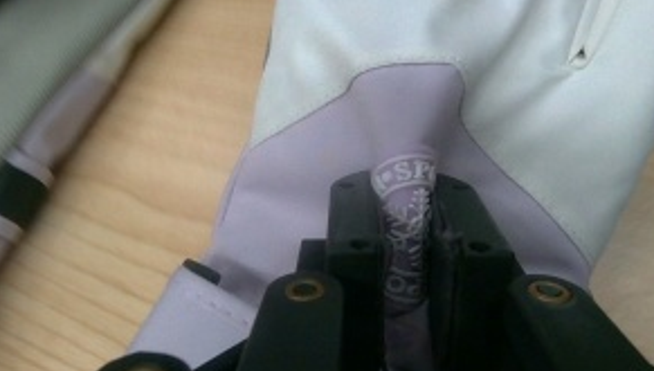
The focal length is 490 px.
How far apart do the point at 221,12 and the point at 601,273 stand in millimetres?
173

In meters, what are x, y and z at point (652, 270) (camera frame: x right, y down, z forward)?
(0.090, 0.024, 0.130)

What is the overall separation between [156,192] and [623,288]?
0.150 m

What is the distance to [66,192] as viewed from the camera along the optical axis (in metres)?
0.179

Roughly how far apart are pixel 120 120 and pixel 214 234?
0.080 meters

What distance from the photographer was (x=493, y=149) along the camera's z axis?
9.6 cm

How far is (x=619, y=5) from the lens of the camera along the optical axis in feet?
0.317

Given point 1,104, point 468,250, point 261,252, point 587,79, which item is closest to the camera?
point 468,250

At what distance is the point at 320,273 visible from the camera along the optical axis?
7.5cm

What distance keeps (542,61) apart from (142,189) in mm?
135

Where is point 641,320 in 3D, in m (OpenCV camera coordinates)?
(0.084, 0.036, 0.125)

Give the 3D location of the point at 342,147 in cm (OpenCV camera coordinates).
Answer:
(0.3, -0.8, 10.1)

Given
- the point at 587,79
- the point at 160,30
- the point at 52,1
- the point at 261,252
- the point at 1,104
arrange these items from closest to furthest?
the point at 587,79 → the point at 261,252 → the point at 1,104 → the point at 52,1 → the point at 160,30

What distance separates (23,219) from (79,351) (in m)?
0.048

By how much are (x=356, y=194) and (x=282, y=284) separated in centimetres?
2.6

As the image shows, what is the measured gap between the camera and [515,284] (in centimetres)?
7.1

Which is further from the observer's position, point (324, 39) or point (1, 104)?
point (1, 104)

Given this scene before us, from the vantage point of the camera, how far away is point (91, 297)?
0.522ft

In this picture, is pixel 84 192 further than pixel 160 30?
No

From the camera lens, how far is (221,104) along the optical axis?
0.608 ft

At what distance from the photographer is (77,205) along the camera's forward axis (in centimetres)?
17.6

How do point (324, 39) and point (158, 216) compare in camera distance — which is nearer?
point (324, 39)

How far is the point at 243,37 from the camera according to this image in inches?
7.87
